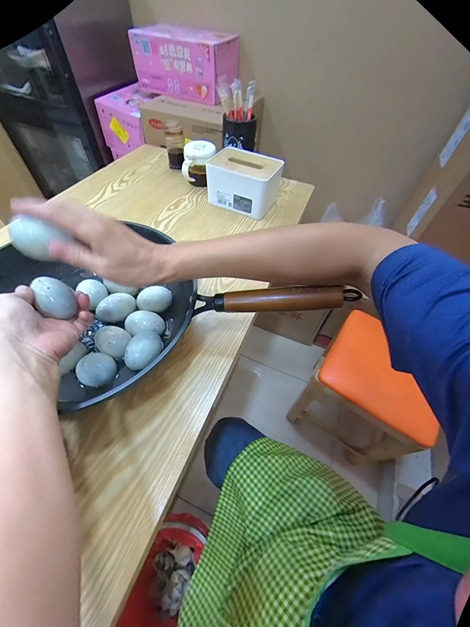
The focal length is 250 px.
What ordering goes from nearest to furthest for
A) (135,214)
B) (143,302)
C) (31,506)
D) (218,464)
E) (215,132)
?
(31,506), (143,302), (218,464), (135,214), (215,132)

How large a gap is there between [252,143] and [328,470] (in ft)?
2.535

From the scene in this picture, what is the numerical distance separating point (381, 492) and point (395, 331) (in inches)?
39.14

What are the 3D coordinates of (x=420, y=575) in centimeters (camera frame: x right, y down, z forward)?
(14.6, 20.6, 19.7)

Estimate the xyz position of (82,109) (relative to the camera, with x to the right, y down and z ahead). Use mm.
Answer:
(-510, -682, 838)

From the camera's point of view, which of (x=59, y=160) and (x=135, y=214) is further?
(x=59, y=160)

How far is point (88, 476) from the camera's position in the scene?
0.301 metres

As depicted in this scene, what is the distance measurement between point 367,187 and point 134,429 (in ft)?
3.278

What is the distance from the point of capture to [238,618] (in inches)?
13.83

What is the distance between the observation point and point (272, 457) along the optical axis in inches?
19.62

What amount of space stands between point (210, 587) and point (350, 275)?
2.055 feet

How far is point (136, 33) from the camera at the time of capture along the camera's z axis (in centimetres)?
77.4

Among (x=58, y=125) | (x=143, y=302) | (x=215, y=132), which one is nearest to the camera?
(x=143, y=302)

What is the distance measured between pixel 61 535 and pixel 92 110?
116.2 centimetres

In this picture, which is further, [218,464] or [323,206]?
[323,206]

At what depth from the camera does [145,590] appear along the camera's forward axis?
0.659m

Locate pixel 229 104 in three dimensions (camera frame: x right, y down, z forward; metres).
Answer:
(-0.012, -0.491, 0.590)

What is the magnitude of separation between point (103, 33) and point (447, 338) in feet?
3.975

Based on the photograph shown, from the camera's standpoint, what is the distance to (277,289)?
1.075ft

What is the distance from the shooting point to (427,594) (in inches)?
7.17

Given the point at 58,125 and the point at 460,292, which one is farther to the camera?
the point at 58,125

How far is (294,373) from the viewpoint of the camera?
1.175 m

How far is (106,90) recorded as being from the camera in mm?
870
